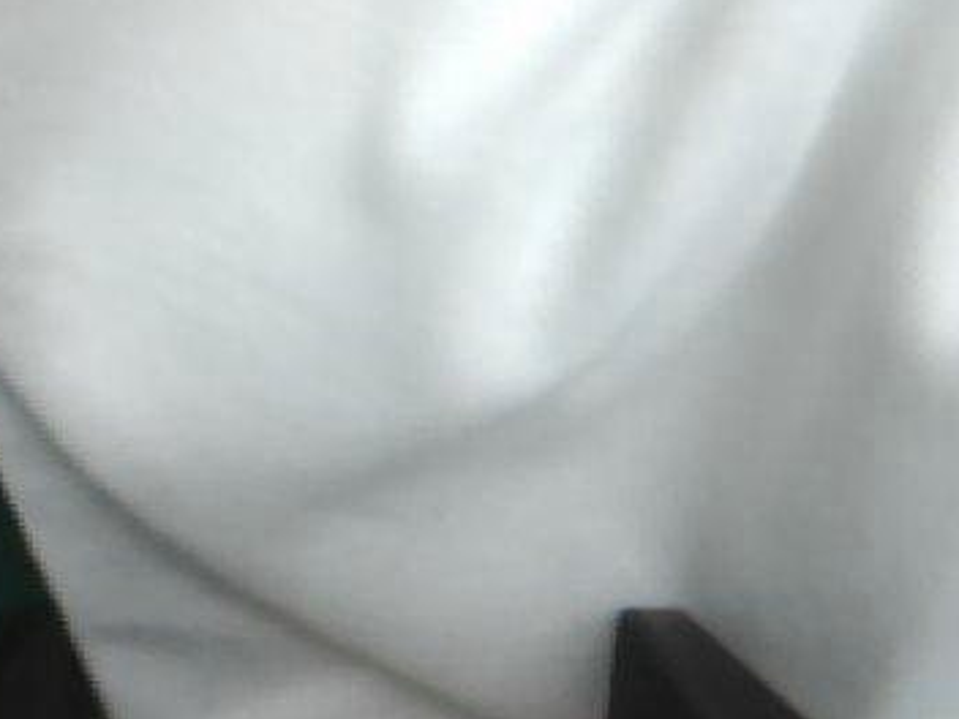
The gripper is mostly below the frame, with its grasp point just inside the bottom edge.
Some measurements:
Question: Needed: the hand-frame displacement taking the fingertips to the cloth seen at <475, 208>. Answer in inches. Just the number. Positive means right and up and forward.
Answer: (0.3, 1.8, 0.0)

